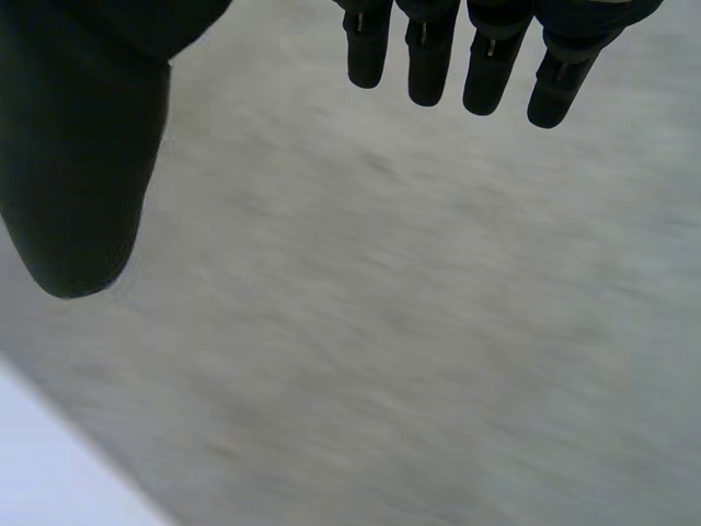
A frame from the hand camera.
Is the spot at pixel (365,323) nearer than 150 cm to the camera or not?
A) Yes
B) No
A
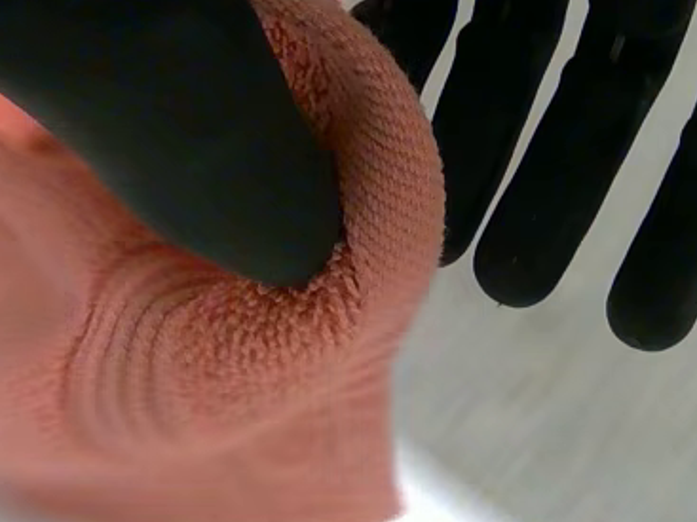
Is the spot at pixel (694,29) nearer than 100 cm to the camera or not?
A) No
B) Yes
B
